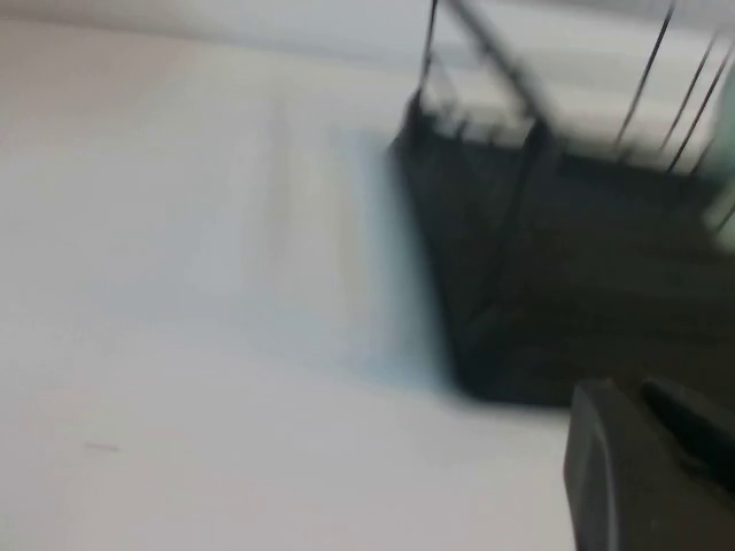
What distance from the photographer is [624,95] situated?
0.768 meters

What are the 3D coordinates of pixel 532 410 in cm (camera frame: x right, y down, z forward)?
(8.8, 6.4, 35.6)

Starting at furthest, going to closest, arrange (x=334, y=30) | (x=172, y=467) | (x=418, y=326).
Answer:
(x=334, y=30) > (x=418, y=326) > (x=172, y=467)

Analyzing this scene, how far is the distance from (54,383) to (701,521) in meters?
0.307

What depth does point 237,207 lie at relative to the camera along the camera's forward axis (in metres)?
0.479

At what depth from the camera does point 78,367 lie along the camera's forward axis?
1.101 feet

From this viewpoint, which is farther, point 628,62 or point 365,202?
point 628,62

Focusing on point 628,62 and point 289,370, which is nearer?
point 289,370

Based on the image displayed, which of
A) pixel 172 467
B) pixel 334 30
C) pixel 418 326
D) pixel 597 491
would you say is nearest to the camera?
pixel 597 491

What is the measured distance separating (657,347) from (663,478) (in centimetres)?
30.7

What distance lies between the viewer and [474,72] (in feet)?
2.401

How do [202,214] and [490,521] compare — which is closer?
[490,521]

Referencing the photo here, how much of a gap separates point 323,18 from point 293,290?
385 mm

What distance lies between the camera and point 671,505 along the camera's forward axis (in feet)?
0.255

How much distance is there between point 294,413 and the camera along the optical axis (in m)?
0.332

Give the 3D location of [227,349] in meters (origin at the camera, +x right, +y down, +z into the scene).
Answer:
(-0.069, 0.034, 0.362)

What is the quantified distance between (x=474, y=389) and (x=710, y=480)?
277 mm

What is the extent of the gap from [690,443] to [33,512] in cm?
25.0

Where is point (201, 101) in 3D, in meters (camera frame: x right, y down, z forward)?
(-0.141, -0.163, 0.621)

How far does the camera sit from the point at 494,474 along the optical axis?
1.044 feet

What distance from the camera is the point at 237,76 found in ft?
2.250

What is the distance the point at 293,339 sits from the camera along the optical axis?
0.377 meters

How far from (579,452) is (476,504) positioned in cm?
20.3
